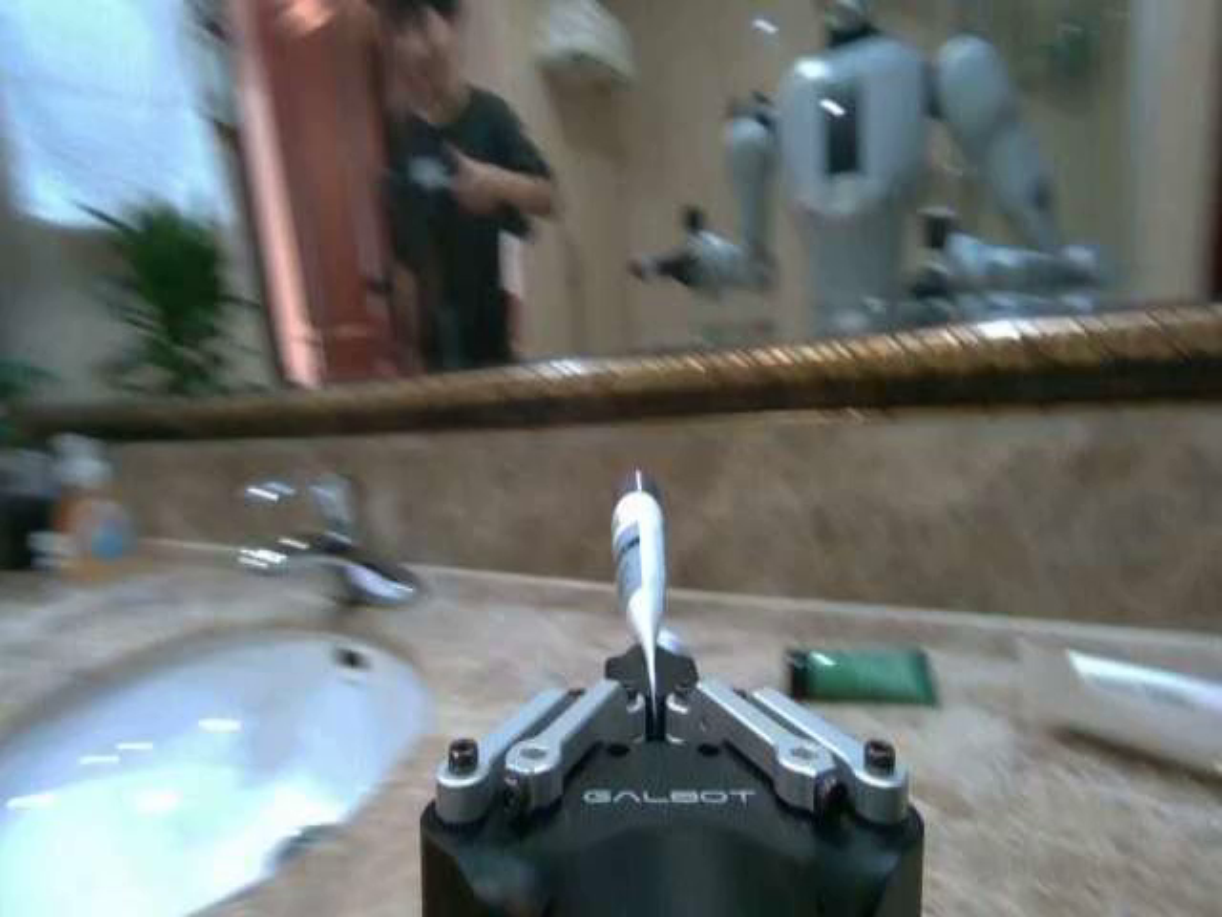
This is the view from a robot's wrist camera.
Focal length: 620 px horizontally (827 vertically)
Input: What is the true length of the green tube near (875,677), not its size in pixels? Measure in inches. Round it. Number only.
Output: 4
